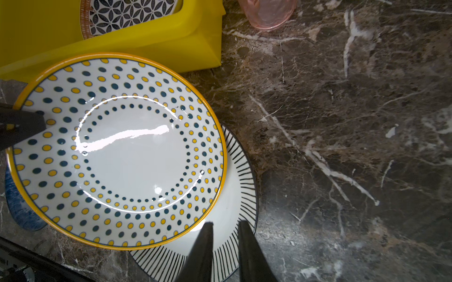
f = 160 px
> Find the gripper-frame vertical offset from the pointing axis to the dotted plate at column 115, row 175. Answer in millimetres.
33 millimetres down.
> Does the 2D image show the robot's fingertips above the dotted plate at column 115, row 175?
No.
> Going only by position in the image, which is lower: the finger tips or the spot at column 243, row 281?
The spot at column 243, row 281.
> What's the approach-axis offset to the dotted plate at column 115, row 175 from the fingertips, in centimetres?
8.9 centimetres.
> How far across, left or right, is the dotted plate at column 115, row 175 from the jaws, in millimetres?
129 millimetres to the left.
